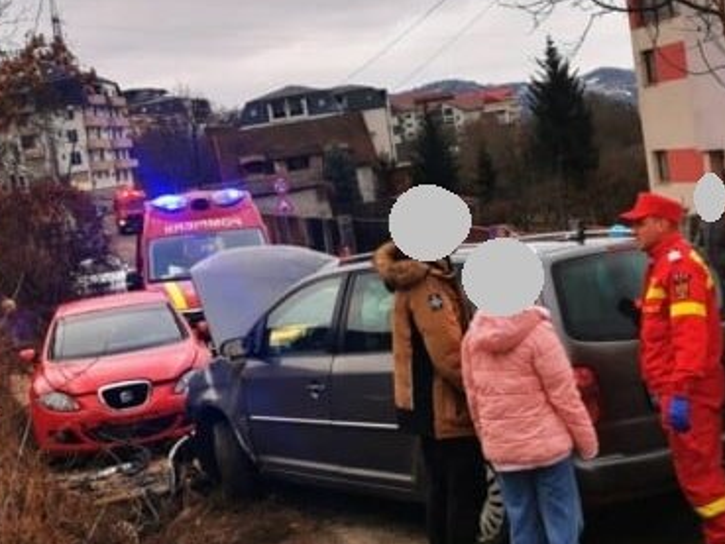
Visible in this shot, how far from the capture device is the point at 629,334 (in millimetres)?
5211

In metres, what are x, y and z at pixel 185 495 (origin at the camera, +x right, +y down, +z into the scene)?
(-1.04, 1.32, 6.58)

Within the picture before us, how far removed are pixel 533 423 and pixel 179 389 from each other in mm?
5012

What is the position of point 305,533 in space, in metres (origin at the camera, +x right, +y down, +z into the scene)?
(-0.34, 1.56, 6.68)

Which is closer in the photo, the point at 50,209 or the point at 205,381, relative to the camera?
the point at 205,381

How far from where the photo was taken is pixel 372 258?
6.24 meters

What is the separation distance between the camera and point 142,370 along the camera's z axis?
914cm

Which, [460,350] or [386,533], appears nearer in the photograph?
[460,350]

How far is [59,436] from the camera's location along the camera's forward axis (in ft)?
28.8

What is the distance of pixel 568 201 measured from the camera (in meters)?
43.2

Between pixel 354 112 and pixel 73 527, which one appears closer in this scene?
pixel 73 527

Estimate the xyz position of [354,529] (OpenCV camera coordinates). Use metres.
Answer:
(-0.05, 1.53, 6.64)

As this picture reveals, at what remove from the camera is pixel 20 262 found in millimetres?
17229

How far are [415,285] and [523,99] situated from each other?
49.3 metres

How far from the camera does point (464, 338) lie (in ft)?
15.5

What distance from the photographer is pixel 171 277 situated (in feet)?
46.9

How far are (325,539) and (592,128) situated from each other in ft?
152

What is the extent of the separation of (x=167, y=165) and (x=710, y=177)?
187ft

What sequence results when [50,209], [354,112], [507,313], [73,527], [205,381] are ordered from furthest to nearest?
[354,112]
[50,209]
[205,381]
[73,527]
[507,313]

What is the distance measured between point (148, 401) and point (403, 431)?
169 inches

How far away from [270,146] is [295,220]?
43.3 m

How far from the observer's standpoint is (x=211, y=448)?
7.86 m

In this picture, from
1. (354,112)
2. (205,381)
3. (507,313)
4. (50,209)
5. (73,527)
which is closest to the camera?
(507,313)
